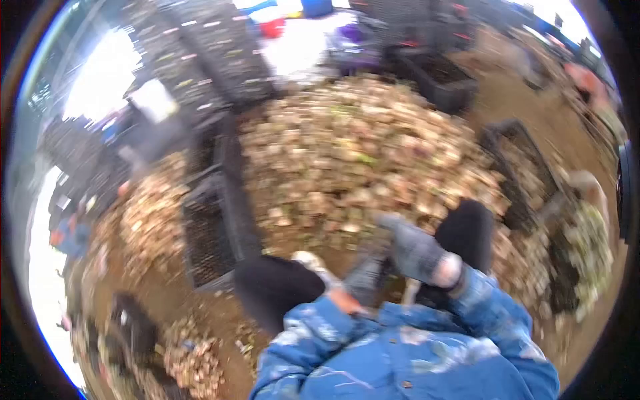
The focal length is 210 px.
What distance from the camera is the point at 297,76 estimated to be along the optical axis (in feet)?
3.988

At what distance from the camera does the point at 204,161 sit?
106.1cm

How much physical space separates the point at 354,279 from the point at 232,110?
116.6 centimetres

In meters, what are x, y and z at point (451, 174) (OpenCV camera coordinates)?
(0.471, -0.069, 0.639)

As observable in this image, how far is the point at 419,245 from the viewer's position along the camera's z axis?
0.275 meters

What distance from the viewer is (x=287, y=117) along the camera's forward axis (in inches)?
38.25

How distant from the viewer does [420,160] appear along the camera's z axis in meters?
0.664

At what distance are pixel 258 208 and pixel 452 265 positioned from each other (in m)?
0.849

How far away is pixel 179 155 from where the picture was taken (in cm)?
108.2

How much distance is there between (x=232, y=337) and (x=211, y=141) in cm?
108.3

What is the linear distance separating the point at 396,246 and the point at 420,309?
0.763ft

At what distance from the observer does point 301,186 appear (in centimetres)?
86.8

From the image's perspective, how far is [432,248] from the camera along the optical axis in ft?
0.884

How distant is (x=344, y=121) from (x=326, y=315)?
63.6 cm

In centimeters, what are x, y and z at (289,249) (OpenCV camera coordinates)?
(-14.4, 24.7, 87.0)

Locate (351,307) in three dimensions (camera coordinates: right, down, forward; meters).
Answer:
(0.045, 0.176, 0.276)

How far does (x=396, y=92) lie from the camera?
2.714ft
